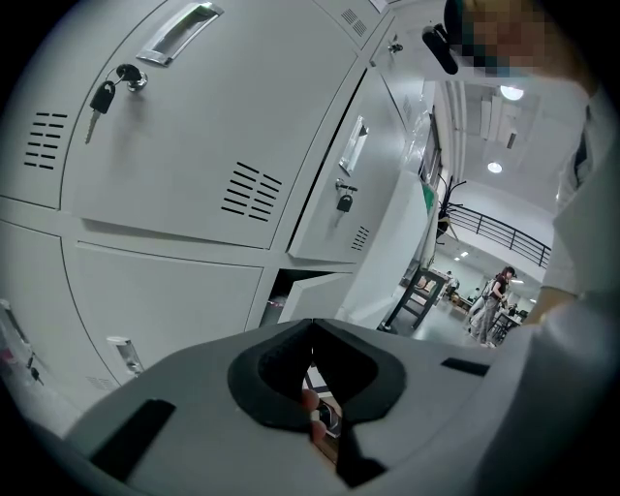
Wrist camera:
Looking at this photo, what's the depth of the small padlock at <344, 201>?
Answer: 21.5 cm
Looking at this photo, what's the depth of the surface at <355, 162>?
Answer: 24.0 cm
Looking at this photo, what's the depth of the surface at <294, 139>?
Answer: 17.3 cm
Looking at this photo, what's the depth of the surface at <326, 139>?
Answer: 20.5 cm
